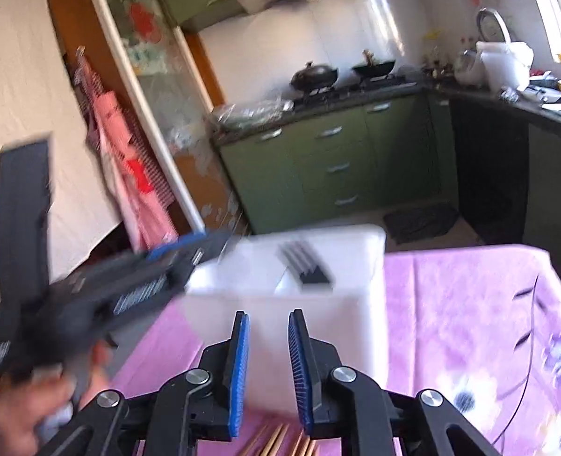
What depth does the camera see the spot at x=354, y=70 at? 1.62 m
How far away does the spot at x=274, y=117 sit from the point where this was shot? 1.64 m
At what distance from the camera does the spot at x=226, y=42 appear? 1.78 m
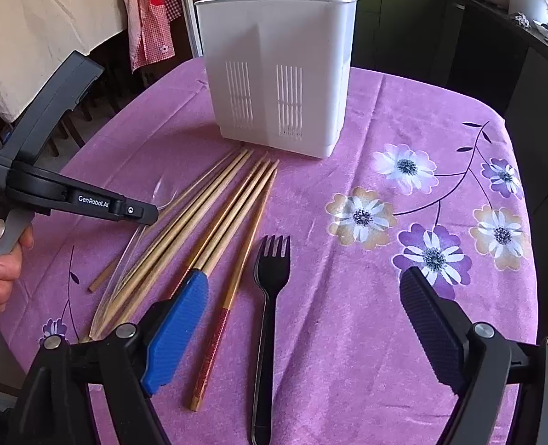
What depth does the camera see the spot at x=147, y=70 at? 1.80 m
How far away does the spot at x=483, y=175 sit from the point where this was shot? 0.25 m
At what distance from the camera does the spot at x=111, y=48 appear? 1.58 m
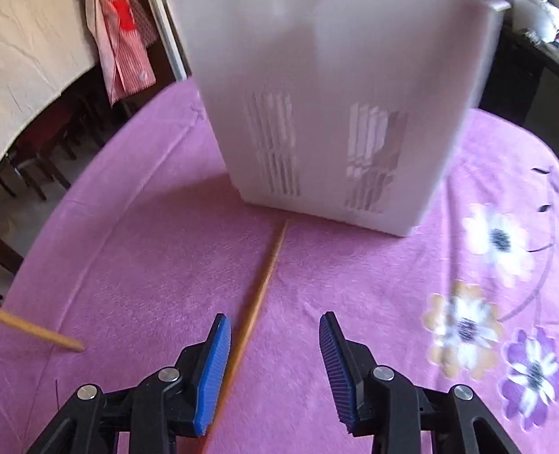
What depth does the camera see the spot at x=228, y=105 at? 0.14 m
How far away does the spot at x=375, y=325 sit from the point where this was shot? 0.15 m
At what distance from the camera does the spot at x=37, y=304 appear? 0.18 m
